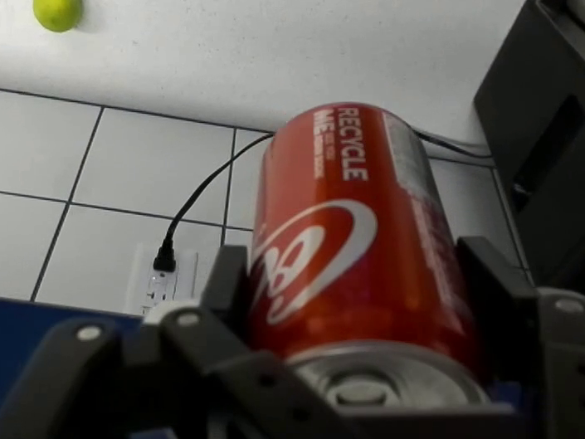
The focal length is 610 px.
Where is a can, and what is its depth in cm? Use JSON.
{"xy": [360, 314], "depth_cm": 12.5}
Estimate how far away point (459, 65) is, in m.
0.824
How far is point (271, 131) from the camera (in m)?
0.924
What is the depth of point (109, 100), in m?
0.905
